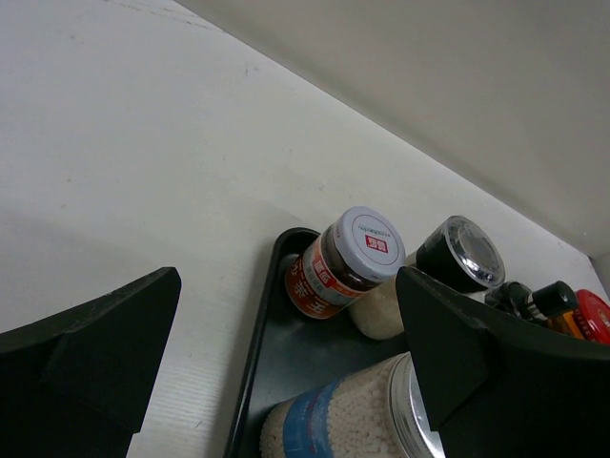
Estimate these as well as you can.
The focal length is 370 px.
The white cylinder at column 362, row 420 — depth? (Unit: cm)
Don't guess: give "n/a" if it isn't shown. Roughly 17.3 centimetres
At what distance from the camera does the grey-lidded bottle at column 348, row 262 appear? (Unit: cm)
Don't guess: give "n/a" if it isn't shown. Roughly 26.9 centimetres
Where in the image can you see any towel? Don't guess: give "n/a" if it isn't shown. n/a
